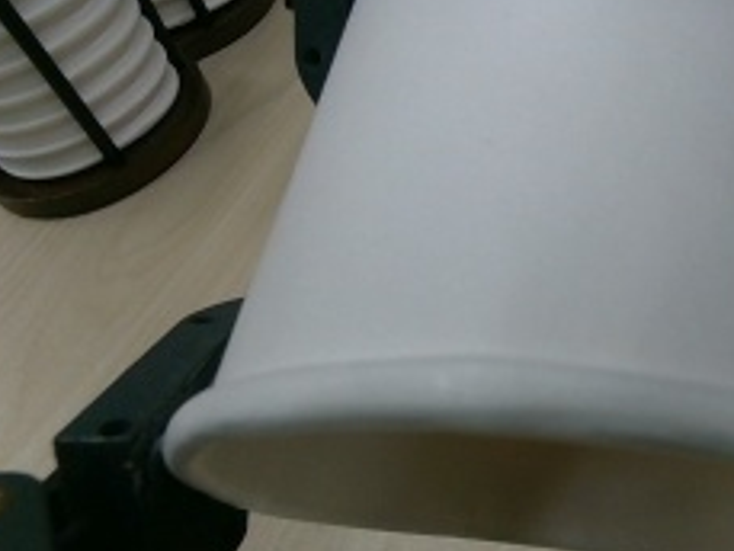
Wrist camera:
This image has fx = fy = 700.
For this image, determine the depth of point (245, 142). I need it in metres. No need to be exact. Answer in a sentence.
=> The distance from the camera to point (245, 142) is 0.31 metres.
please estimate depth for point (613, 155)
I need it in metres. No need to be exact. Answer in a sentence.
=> Along the camera's viewing axis, point (613, 155) is 0.05 metres out.
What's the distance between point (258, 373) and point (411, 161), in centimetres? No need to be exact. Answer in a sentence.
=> A string stretched from point (258, 373) to point (411, 161) would measure 2 centimetres.
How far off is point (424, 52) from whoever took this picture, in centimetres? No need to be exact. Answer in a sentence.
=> Relative to the camera, point (424, 52) sits at a depth of 7 centimetres.
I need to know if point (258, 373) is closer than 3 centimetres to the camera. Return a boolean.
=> false
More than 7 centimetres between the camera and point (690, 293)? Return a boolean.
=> false
